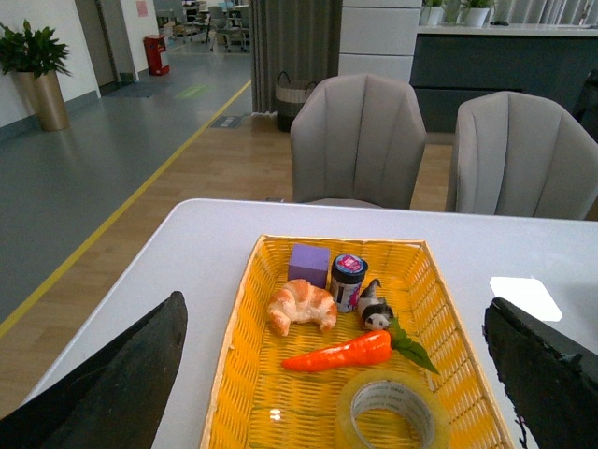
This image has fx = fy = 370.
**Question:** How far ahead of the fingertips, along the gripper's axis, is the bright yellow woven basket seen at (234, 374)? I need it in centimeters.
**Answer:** 19.7 centimetres

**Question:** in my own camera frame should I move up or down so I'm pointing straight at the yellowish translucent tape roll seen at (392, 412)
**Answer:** Down

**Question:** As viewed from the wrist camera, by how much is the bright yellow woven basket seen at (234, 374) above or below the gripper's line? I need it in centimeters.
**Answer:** Down: 27.2 centimetres

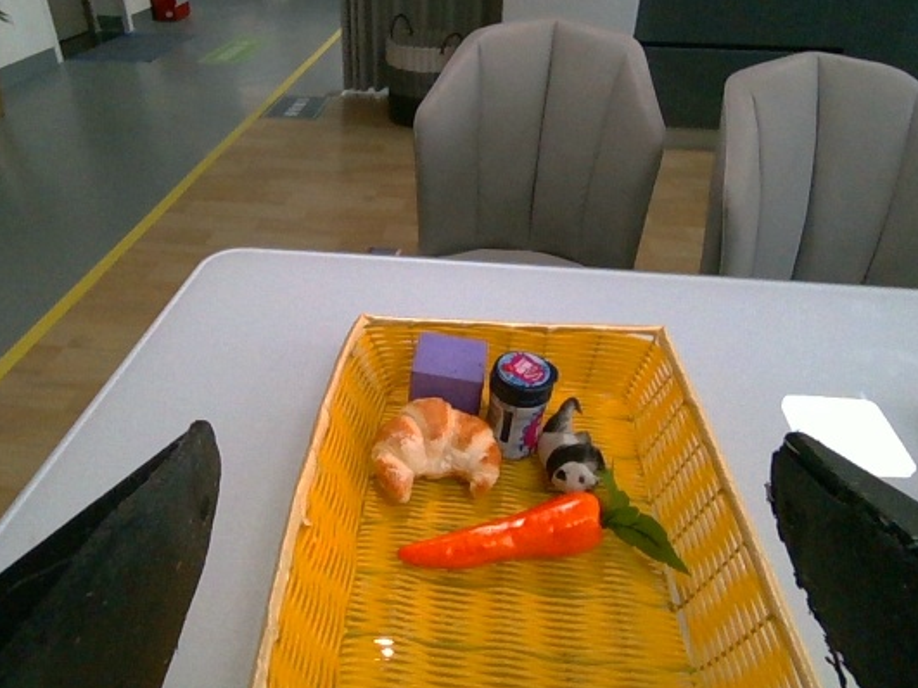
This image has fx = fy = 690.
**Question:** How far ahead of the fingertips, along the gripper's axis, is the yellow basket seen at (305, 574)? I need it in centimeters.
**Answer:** 19.3 centimetres

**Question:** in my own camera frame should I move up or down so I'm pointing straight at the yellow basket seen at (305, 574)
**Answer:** Down

